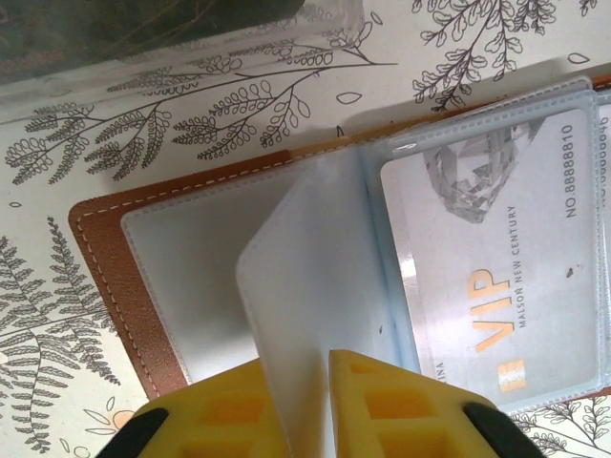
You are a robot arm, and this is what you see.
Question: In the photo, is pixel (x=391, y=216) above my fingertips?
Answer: Yes.

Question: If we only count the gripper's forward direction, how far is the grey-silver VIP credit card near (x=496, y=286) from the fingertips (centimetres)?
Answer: It's 1.8 cm.

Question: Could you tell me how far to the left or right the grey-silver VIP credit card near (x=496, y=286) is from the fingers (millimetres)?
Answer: For the grey-silver VIP credit card near (x=496, y=286): 52 mm to the right.

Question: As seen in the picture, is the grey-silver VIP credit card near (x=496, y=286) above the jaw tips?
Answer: Yes.

